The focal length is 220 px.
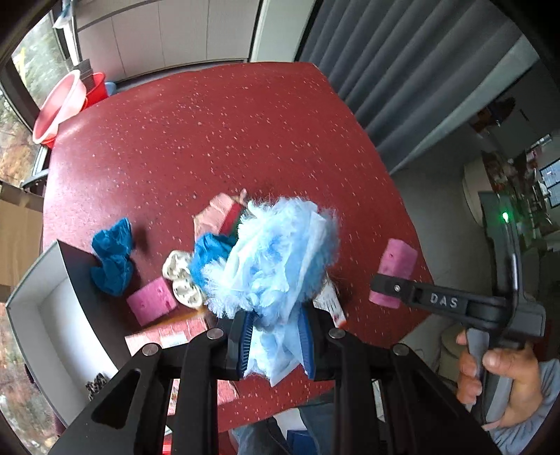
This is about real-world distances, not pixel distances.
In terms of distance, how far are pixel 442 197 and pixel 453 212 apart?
0.158 metres

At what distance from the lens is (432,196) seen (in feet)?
3.851

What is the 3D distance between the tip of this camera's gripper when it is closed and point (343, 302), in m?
0.234

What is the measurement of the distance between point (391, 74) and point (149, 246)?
0.926 metres

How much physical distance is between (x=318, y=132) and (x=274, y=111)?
0.101 metres

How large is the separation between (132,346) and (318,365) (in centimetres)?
14.9

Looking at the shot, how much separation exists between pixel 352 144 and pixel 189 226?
1.200 ft

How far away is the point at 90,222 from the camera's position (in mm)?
258

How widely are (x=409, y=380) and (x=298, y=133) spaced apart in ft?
1.383

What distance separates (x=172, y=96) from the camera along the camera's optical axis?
34.7 cm

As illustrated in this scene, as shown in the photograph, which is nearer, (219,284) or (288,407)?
(219,284)

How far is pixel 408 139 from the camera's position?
0.617 m

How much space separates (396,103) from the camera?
59.3 cm

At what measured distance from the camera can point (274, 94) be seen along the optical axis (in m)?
0.403

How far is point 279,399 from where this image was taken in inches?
10.38

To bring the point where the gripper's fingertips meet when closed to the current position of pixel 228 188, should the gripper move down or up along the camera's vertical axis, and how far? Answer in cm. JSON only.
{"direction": "up", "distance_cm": 11.4}

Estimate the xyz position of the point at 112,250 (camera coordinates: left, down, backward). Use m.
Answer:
(0.229, 0.016, -0.240)

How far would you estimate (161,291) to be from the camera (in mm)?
251

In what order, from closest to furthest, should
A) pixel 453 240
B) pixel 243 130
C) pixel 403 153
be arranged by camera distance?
pixel 243 130, pixel 403 153, pixel 453 240

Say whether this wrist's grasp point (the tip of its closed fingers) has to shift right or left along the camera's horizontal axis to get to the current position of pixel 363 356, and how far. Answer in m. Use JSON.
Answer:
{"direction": "right", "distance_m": 0.031}

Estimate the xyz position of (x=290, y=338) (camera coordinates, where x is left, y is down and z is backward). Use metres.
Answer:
(-0.009, 0.054, -0.108)

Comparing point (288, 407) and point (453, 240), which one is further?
point (453, 240)

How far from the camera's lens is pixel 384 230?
0.378m

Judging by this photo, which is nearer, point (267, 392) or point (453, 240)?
point (267, 392)

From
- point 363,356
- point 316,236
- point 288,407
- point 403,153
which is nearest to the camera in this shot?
point 363,356

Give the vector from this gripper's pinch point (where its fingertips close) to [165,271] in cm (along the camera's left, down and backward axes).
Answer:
(14.0, 0.7, -11.8)

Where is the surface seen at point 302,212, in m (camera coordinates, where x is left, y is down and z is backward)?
(-0.012, -0.012, -0.095)
